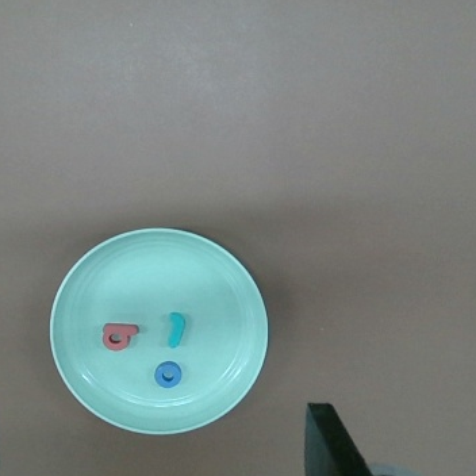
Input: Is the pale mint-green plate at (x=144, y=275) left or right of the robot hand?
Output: Left, that's it.
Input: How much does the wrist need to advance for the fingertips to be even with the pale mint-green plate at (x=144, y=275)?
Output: About 32.2 centimeters along the axis.
